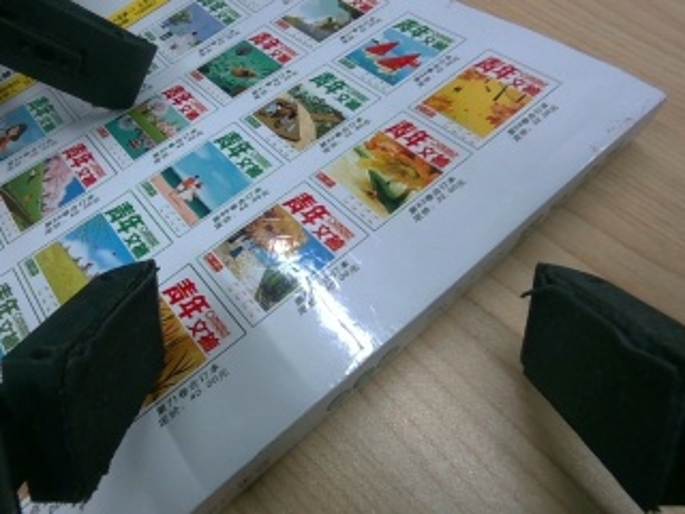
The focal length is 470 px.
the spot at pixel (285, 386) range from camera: 9.5 cm
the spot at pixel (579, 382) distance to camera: 7.8 cm
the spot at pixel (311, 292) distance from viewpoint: 10.6 cm
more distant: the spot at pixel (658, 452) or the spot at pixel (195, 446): The spot at pixel (195, 446)
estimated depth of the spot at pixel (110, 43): 12.3 cm
